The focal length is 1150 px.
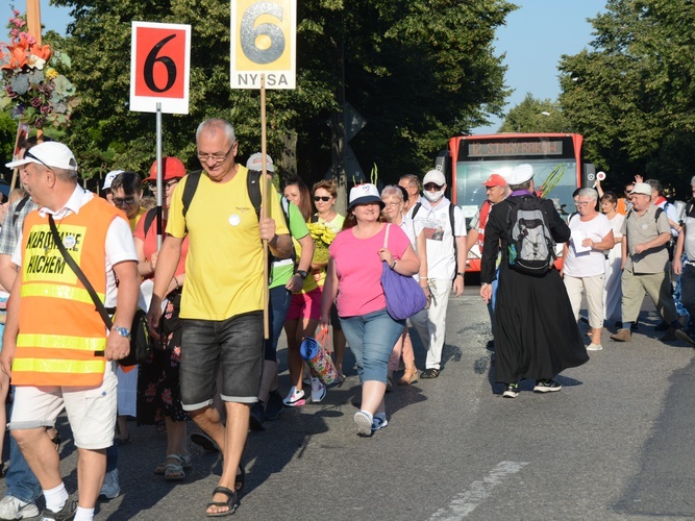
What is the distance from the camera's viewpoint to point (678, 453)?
6957 mm

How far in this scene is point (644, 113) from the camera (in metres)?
60.6

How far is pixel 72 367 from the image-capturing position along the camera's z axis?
5.00m

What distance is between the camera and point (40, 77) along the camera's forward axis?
6.95 meters

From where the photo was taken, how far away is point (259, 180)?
599 centimetres

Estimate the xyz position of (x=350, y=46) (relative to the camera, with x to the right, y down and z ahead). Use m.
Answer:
(0.08, -5.71, 30.67)

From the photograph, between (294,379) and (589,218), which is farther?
(589,218)

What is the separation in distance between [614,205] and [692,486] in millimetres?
8101

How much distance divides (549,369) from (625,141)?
174ft

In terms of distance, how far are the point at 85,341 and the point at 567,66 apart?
63.3 m

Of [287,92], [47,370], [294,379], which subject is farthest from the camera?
[287,92]

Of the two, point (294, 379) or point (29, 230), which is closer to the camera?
point (29, 230)

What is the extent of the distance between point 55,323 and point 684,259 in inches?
380

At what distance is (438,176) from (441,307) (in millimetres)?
1248

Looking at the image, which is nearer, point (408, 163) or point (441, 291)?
point (441, 291)

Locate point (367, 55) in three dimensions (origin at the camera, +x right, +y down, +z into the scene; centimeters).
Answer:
(55, -569, 3200)

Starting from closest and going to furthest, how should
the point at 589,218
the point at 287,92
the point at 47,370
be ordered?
the point at 47,370, the point at 589,218, the point at 287,92

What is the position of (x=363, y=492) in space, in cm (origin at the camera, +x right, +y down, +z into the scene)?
(8, 124, 614)

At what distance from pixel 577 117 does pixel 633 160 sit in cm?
402

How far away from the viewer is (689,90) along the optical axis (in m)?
41.2

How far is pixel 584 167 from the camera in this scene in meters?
21.4

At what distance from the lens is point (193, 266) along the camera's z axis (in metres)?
6.01

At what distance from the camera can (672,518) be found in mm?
5468
